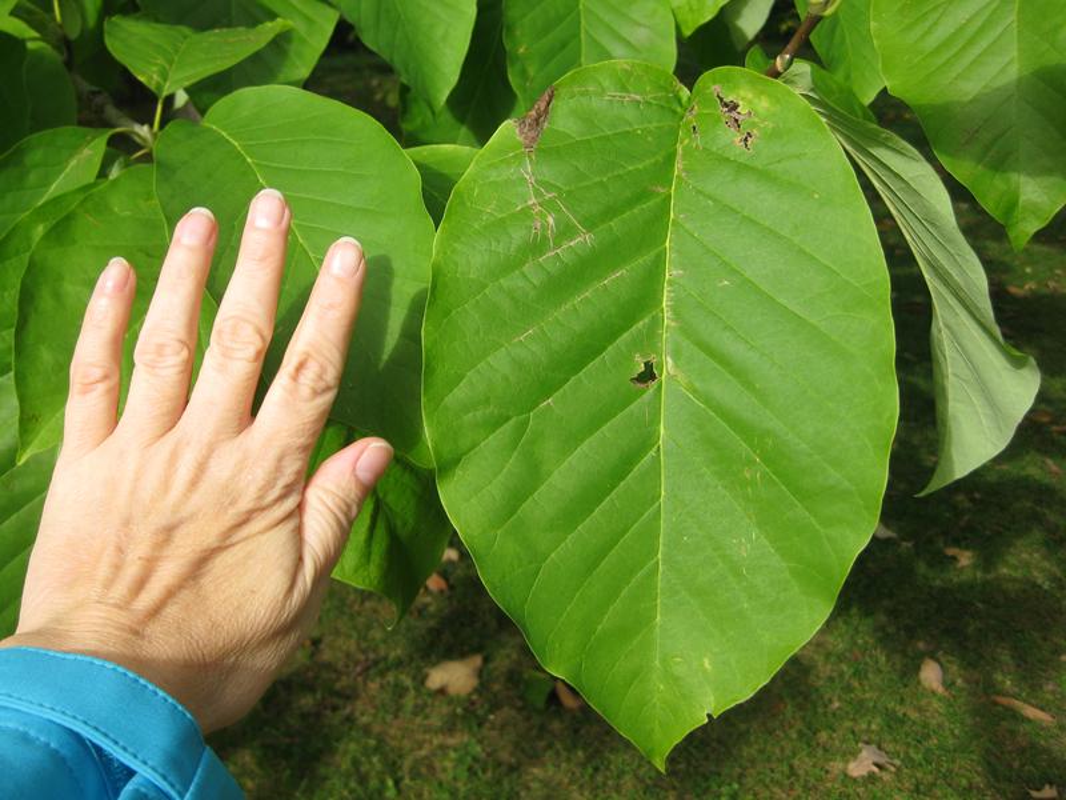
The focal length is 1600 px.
Input: Tell me the distance from the viewpoint to the surface at (849, 39). [centimetres]
Output: roughly 75.5 centimeters
Input: Tell me how far into the scene the large green leaf located at (664, 383) sits, measured from the camera. [centimetres]
Output: roughly 60.0 centimeters
Input: Does the gap between the lens and the surface at (89, 402) exceed 30 centimeters? Return a boolean.
Output: true
Input: Please determine how far apart the surface at (225, 514) and the large green leaf located at (664, 383) are. [centimetres]
Output: roughly 17.4 centimeters
